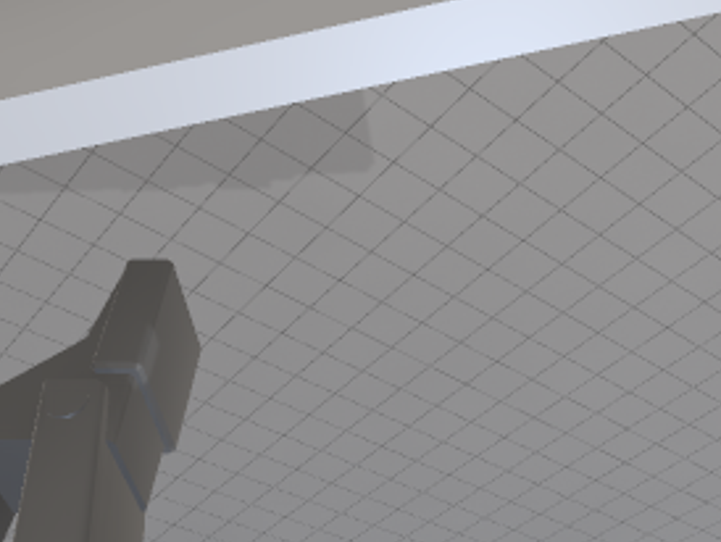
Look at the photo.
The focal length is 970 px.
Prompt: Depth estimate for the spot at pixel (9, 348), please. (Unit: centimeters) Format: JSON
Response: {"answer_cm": 20.7}

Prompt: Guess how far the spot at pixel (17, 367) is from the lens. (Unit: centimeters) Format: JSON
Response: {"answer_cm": 21.2}

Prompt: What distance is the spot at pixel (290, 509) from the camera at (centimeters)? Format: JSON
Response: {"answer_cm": 25.0}

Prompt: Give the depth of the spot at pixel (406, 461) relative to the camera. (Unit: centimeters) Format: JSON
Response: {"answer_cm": 23.2}

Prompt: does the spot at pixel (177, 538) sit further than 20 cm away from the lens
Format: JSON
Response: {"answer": true}

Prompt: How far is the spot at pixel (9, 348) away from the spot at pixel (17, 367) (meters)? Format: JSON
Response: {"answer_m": 0.006}

